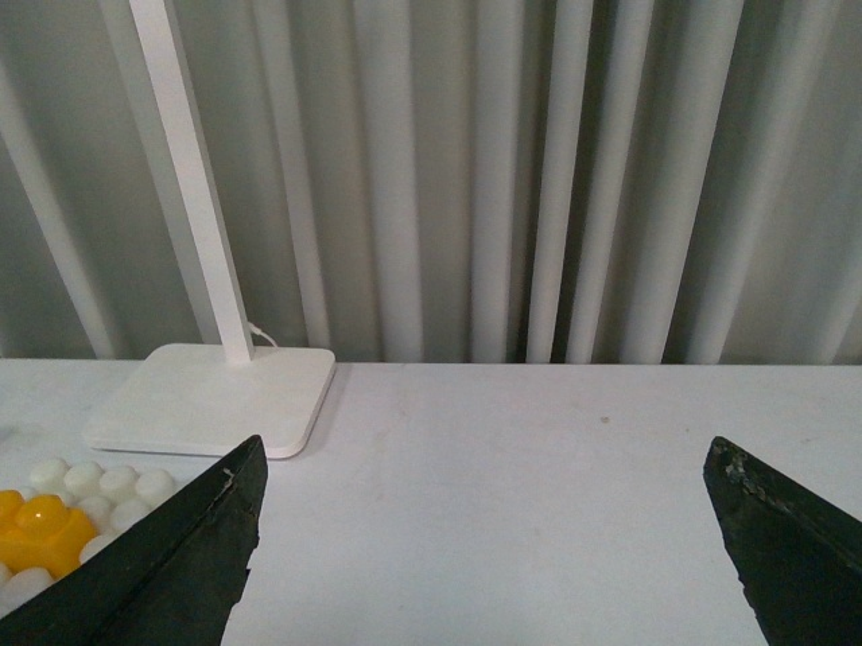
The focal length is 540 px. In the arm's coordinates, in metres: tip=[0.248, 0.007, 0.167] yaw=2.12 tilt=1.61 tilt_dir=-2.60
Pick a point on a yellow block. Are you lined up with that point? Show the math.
Yellow block: pixel (41, 532)
Spot straight below the gripper: below the image
Error right in the image ~ -0.268 m
Error up in the image ~ 0.165 m
Image right, in the arm's axes = (cos(yaw), sin(yaw)) = (cos(2.12), sin(2.12)) = (-0.522, 0.853)
Image up, in the arm's axes = (-sin(yaw), cos(yaw)) = (-0.853, -0.522)
Move = error right * image right + error up * image up = -0.268 * (-0.522, 0.853) + 0.165 * (-0.853, -0.522) = (-0.001, -0.315) m
Goal = tip + move = (0.248, 0.007) + (-0.001, -0.315) = (0.247, -0.308) m
Distance to move = sqrt((-0.001)**2 + (-0.315)**2) = 0.315 m
Lined up (within 0.02 m)? 0.315 >= 0.02, so no
